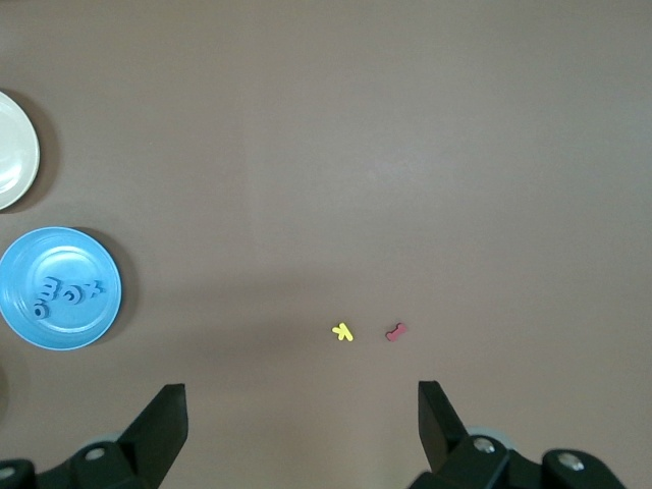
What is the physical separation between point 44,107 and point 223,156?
0.293m

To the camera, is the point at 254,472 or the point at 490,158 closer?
the point at 490,158

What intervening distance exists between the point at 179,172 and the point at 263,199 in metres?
0.139

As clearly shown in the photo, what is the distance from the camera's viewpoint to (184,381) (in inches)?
25.77

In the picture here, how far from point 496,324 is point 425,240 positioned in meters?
0.184

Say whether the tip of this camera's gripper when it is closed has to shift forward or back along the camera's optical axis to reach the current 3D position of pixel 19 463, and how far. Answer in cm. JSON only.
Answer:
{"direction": "back", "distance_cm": 6.5}

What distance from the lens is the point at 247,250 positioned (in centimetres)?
63.6

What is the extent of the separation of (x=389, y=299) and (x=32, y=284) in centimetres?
58.0

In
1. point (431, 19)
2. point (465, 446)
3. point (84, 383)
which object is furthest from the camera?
point (84, 383)

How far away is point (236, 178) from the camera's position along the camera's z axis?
627mm

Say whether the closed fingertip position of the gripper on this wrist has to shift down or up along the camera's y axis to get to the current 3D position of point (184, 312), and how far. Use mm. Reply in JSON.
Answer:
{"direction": "down", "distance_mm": 49}

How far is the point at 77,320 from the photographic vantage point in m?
0.639

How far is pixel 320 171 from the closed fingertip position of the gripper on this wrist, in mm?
495

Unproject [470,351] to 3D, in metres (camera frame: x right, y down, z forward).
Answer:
(0.235, 0.175, 0.650)

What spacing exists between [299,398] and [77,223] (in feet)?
1.511

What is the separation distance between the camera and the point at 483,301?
2.111 feet

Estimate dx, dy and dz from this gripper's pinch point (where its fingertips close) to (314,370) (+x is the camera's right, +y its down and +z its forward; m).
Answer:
(-0.012, 0.146, 0.489)

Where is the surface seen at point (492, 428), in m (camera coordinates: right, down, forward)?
(0.278, 0.309, 0.662)

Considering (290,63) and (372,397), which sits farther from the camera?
(372,397)

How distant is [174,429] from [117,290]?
559mm

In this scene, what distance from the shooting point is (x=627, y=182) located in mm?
627

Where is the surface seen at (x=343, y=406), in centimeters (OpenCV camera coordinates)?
(2.6, 27.0, 65.9)

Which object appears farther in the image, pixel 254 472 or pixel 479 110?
pixel 254 472

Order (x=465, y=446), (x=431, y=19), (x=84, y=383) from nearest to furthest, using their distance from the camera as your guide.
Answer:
1. (x=465, y=446)
2. (x=431, y=19)
3. (x=84, y=383)

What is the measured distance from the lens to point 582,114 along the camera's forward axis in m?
0.618

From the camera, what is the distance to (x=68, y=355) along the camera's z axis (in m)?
0.649

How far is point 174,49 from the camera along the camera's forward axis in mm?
610
